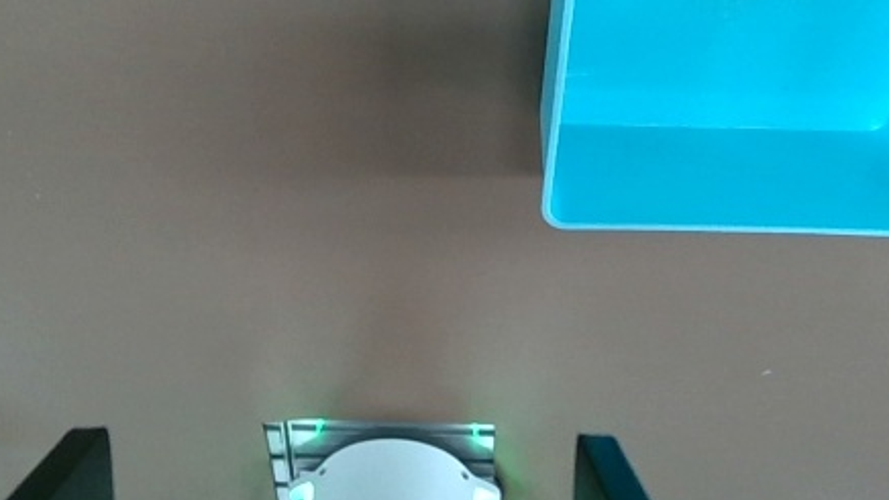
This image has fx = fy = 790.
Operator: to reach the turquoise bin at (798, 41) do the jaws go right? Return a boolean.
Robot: True
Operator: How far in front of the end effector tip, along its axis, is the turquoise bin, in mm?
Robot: Approximately 319 millimeters.
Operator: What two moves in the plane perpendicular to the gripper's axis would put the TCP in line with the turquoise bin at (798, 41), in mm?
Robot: 252 millimeters to the right and 98 millimeters up.
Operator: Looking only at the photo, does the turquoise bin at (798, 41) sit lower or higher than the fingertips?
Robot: Higher.
